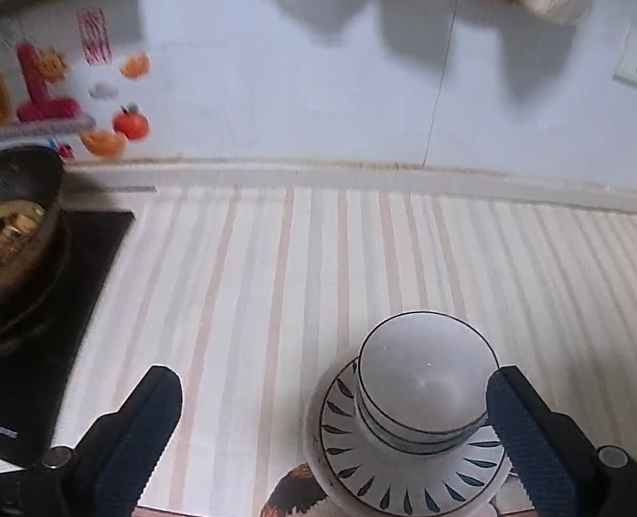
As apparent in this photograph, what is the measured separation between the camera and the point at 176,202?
688 mm

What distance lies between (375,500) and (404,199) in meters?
0.485

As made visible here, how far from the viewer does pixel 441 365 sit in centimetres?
30.7

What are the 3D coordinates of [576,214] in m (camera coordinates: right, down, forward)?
(0.463, -0.078, 0.656)

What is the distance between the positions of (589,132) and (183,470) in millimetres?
750

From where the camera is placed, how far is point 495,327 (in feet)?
1.641

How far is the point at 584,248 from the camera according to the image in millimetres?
596

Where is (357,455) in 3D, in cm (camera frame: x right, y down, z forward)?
(3.3, 17.6, 34.7)

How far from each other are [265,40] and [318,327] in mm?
404

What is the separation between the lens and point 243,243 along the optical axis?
616 millimetres

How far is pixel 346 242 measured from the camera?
61.4 cm

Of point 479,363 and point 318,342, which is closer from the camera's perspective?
point 479,363

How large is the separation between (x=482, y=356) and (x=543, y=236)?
41.2 cm

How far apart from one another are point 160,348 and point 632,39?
31.55 inches

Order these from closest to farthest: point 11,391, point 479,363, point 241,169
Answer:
point 479,363, point 11,391, point 241,169

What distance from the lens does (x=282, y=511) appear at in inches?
13.74

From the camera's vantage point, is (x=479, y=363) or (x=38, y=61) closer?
(x=479, y=363)

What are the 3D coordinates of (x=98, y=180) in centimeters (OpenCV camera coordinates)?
(-42.4, -14.7, 72.0)

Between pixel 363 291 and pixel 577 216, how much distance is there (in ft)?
1.427

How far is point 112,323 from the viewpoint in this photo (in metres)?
0.512

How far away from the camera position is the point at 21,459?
357mm

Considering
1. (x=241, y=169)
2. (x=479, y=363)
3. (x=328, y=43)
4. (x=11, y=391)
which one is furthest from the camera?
(x=241, y=169)

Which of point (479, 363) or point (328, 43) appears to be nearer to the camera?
point (479, 363)
